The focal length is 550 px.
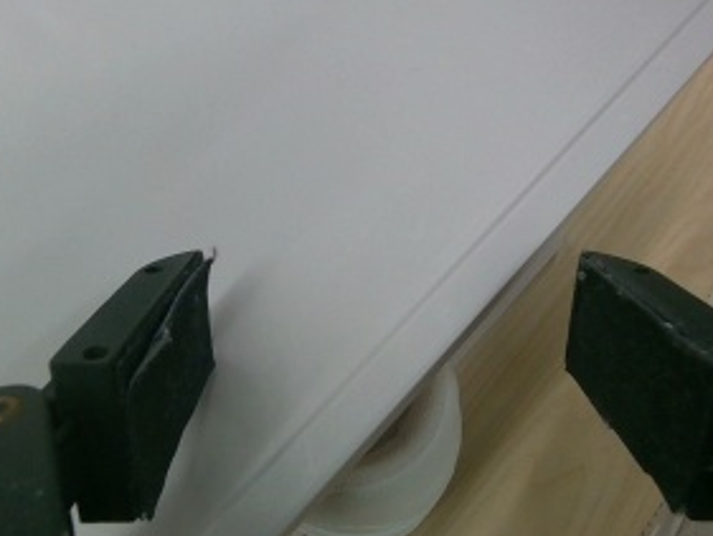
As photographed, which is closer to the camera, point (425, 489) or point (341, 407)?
point (341, 407)

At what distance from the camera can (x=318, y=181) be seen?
123mm

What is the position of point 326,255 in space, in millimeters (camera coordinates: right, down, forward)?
(-7, -3, 116)

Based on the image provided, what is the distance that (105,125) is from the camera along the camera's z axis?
12.8cm

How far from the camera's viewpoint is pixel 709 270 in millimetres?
303

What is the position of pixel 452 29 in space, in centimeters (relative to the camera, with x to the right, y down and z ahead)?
(2.5, -6.2, 14.1)

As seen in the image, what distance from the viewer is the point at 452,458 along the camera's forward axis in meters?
0.196

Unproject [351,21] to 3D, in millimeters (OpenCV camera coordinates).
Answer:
(-1, -65, 142)

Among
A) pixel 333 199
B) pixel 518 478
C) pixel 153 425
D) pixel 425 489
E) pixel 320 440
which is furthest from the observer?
pixel 518 478

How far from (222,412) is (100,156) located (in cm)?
6.8

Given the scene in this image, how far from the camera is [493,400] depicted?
0.270 m

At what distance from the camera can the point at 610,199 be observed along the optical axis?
1.045 ft

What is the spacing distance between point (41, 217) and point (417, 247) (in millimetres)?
83

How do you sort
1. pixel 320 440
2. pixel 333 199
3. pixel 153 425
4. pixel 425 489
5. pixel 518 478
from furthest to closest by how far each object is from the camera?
pixel 518 478 > pixel 425 489 > pixel 333 199 > pixel 320 440 > pixel 153 425

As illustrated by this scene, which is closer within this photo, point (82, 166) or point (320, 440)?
point (320, 440)

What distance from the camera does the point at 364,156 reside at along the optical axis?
0.412 ft

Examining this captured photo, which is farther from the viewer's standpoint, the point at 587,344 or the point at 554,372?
the point at 554,372

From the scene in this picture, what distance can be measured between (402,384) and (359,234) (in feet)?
0.109

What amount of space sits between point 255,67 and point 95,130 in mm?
42

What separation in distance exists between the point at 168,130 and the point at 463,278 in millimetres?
77

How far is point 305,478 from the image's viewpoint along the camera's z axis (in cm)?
9.6

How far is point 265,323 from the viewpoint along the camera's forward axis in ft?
0.360
